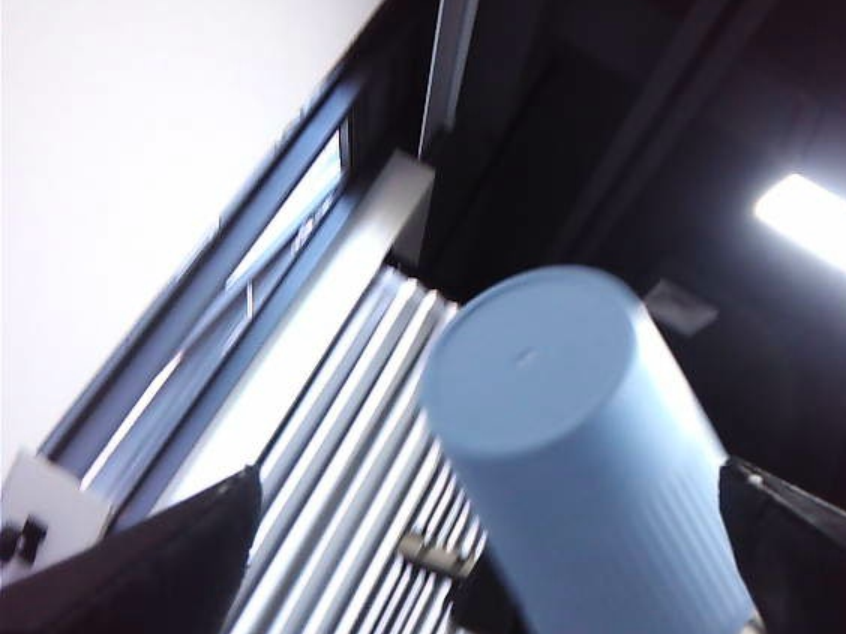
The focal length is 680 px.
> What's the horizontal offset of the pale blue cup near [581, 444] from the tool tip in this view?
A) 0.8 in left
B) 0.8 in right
B
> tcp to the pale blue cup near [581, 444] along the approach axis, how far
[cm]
2.3 cm
